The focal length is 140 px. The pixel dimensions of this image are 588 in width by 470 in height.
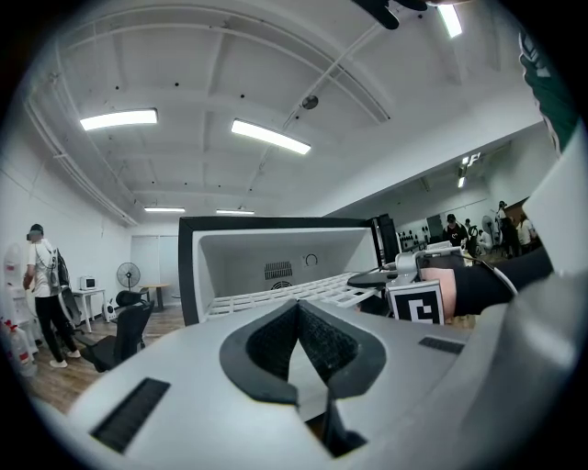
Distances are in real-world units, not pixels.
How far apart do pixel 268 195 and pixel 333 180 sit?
2.703 meters

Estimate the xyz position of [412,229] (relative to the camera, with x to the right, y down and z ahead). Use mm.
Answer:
(4547, -81, 4342)

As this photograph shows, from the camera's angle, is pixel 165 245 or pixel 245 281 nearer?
pixel 245 281

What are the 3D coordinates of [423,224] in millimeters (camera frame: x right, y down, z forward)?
(4750, -281, 4006)

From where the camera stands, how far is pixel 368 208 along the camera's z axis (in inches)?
179.69

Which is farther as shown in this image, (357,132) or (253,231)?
(357,132)

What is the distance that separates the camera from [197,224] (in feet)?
0.575

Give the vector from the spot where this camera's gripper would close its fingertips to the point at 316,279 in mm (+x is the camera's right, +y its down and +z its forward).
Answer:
(69, 110, 347)

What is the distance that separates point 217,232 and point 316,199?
3.674 metres

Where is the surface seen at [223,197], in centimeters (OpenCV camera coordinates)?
(-257.0, -125.8, 468.4)

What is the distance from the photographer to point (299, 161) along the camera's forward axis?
134.55 inches

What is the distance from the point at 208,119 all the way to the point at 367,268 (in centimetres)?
316.4

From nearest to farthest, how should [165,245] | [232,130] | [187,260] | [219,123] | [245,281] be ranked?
[187,260] → [245,281] → [232,130] → [219,123] → [165,245]

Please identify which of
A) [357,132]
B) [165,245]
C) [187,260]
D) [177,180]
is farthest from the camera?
[165,245]

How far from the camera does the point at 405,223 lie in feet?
14.773

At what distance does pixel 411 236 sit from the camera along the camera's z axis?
4.411m

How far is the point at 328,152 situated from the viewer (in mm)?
3167

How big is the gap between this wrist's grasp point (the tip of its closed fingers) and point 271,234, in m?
0.135

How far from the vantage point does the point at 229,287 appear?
1.137 feet

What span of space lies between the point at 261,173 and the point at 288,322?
4184mm

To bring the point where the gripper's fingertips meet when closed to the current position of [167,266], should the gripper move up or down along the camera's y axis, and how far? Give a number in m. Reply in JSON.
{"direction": "down", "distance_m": 1.084}

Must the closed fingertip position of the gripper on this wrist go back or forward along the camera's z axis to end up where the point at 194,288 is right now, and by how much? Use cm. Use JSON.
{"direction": "forward", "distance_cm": 4.5}

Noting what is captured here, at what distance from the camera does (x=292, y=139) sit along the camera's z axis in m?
1.800

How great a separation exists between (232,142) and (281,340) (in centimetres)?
343.3

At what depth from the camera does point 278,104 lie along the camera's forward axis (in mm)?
1853

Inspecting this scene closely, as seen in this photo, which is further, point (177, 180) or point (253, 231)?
point (177, 180)

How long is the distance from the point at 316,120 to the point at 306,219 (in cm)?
298.3
